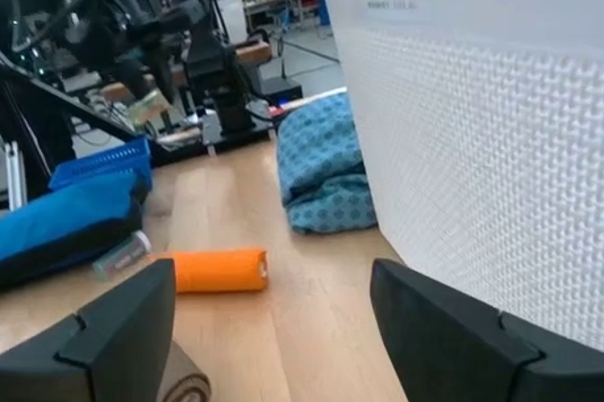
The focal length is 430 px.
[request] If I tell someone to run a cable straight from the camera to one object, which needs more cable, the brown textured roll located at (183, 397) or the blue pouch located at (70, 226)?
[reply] the blue pouch
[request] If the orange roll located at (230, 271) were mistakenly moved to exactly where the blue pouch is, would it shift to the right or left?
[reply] left
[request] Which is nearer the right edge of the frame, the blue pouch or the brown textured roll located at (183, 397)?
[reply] the brown textured roll
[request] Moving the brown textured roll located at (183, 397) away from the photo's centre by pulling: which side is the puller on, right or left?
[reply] left
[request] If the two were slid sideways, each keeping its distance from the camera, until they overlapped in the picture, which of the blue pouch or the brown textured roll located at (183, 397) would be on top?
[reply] the brown textured roll
